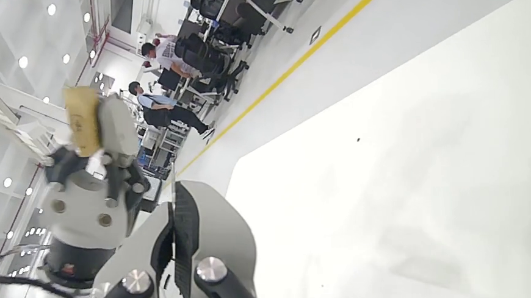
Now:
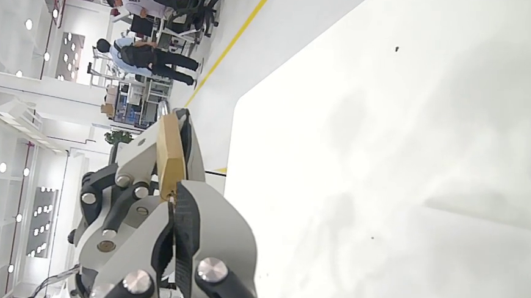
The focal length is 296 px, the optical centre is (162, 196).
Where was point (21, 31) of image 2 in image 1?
[57, 63]
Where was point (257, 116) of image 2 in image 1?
[256, 175]
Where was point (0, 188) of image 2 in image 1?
out of view
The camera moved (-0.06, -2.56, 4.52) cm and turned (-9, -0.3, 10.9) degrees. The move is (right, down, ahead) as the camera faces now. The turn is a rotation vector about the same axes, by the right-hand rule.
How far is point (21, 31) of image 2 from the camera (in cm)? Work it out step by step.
Same point in image 1: (57, 63)
Lens distortion: too large to triangulate
Depth ≈ 648.0 cm
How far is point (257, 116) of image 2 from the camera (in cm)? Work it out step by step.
Same point in image 1: (256, 175)
Lens distortion: small
Corrected for the turn = (256, 175) rotated by (9, 0.3, -10.9) degrees = (250, 109)
Parallax in x = 250 − 257 = -7 px, too small to triangulate
Depth ≈ 59.3 cm
